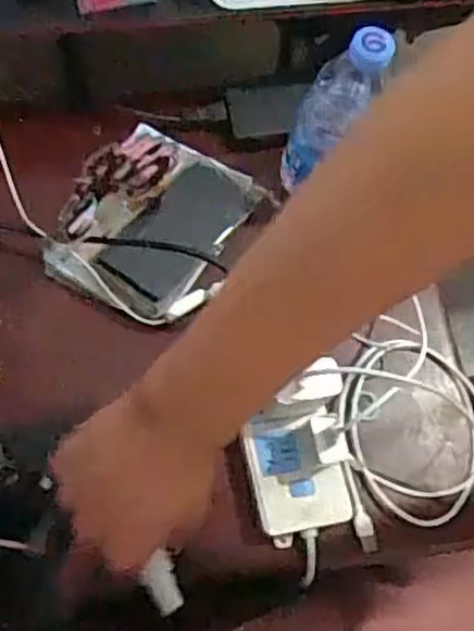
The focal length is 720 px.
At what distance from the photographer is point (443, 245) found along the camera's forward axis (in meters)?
0.324

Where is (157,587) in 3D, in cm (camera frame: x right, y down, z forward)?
(-5.0, 16.6, 44.9)

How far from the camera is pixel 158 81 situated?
63.9 cm

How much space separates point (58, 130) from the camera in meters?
0.656

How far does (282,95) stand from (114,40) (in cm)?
16.2

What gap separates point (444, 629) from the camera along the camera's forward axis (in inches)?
27.18

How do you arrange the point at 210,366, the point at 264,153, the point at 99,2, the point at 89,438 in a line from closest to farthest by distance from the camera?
the point at 210,366, the point at 89,438, the point at 99,2, the point at 264,153

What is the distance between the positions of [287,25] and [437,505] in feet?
1.386

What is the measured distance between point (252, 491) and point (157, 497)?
0.178m

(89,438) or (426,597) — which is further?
(426,597)

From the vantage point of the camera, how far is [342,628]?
0.666 meters

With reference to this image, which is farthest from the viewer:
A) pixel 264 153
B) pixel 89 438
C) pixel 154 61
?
pixel 264 153

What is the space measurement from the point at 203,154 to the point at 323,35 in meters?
0.152

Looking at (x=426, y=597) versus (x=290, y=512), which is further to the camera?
(x=426, y=597)

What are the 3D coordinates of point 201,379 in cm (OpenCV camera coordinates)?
(-1.9, 3.3, 37.8)

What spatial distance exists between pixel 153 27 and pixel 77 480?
1.257ft

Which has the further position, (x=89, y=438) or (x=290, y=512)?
(x=290, y=512)

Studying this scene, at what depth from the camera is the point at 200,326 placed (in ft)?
1.197

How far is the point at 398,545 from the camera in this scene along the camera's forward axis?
1.989ft

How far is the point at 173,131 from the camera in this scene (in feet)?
2.211

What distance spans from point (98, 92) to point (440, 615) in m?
0.569

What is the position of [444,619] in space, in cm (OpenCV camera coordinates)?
(18.6, 27.6, 69.4)

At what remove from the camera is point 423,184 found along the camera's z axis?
0.312 m
